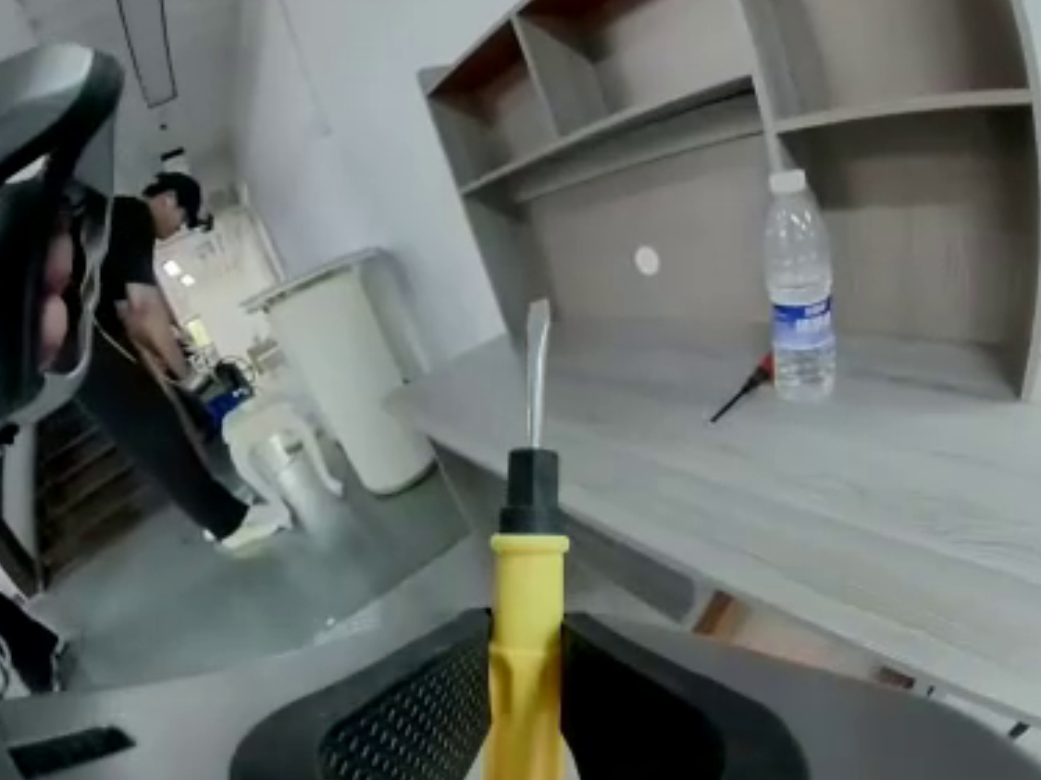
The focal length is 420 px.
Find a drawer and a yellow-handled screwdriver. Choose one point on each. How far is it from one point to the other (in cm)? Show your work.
Drawer: at (748, 623), depth ≈ 34.4 cm
Yellow-handled screwdriver: at (520, 673), depth ≈ 9.8 cm
Offset across the image ≈ 25.3 cm
Depth offset = 34.4 - 9.8 = 24.6 cm
Straight-line distance = √(offset across the image² + depth offset²) = √(25.3² + 24.6²) = 35.3 cm
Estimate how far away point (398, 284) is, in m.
1.533
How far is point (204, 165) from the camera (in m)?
2.995
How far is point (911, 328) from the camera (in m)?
0.398
